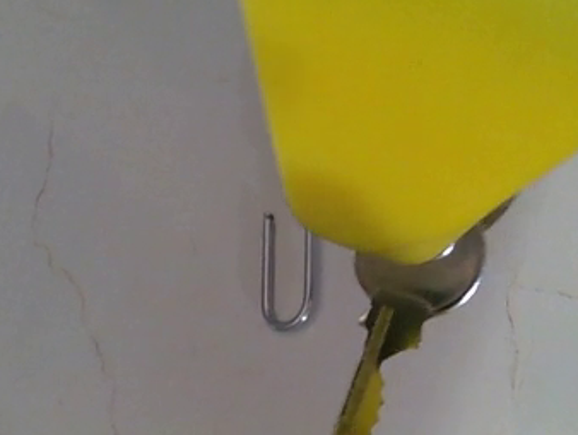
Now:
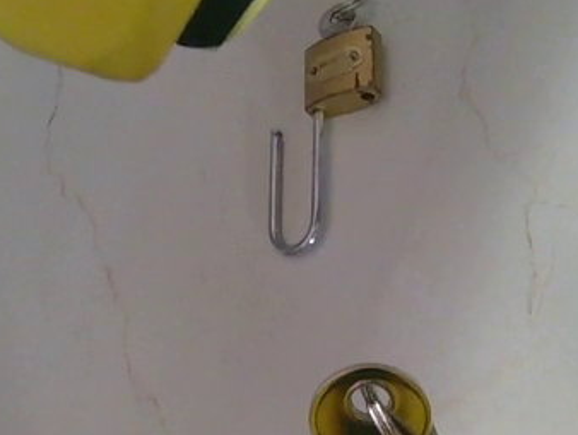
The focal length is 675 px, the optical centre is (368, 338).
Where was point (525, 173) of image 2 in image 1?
[505, 260]
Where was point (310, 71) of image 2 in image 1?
hidden
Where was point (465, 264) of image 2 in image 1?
[451, 342]
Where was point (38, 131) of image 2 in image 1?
[25, 205]
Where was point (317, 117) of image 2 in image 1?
hidden
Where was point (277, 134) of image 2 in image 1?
[269, 216]
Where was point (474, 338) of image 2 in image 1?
[461, 410]
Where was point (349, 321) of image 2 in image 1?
[340, 394]
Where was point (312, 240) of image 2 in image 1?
[304, 317]
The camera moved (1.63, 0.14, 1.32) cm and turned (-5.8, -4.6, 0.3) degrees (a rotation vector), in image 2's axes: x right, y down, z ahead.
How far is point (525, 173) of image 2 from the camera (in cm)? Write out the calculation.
Same point in image 1: (505, 260)
Lens distortion: small
Corrected for the turn = (505, 260) rotated by (5.8, 4.6, -0.3) degrees = (565, 186)
Shift in x = 565 - 525 = 40 px
Pixels from centre = 565 - 368 = 197 px
Depth = (focal length * move right - pixels from centre * move ahead) / shift = (675 * 1.63 - 197 * 1.32) / 40 = (1100.25 - 260.04) / 40 = 840.21 / 40 = 21.0 cm
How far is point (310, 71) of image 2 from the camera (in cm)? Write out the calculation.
Same point in image 1: hidden, so can't triangulate
Depth ≈ 24.9 cm
